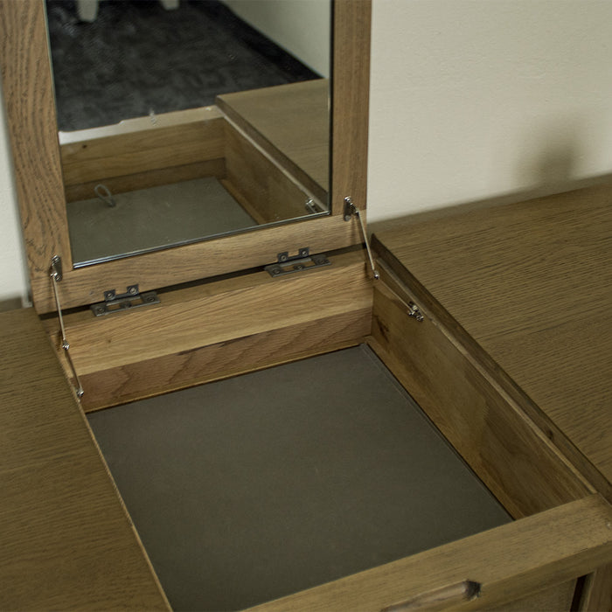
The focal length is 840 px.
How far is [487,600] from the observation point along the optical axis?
2.62ft

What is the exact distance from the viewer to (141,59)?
41.8 inches

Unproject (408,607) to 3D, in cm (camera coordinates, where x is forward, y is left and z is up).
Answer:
(76, -9, -27)

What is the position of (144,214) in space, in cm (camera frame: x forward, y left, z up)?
(115, 22, 12)

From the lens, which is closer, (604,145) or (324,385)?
(324,385)

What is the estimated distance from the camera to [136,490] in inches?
40.1

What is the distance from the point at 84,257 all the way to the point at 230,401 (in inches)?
10.9

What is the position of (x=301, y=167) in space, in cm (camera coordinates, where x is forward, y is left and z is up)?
(121, 1, 20)

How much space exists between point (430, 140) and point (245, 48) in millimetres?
324

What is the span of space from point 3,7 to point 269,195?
1.43 feet

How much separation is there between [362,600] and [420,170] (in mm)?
728

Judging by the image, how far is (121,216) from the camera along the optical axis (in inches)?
44.5

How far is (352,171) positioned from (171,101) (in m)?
0.28

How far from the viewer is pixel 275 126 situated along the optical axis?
118 cm

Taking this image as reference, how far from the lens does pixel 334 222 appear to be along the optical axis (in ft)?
4.06

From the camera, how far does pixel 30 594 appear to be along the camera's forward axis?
29.4 inches

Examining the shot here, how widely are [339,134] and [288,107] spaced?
3.1 inches

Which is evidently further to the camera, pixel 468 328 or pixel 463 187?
pixel 463 187

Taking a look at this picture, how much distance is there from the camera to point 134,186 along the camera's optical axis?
1150mm

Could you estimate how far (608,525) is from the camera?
84cm

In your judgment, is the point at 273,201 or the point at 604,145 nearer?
the point at 273,201
